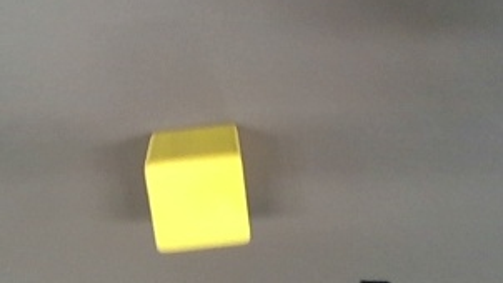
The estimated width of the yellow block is five centimetres.
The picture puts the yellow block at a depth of thirty-three centimetres.
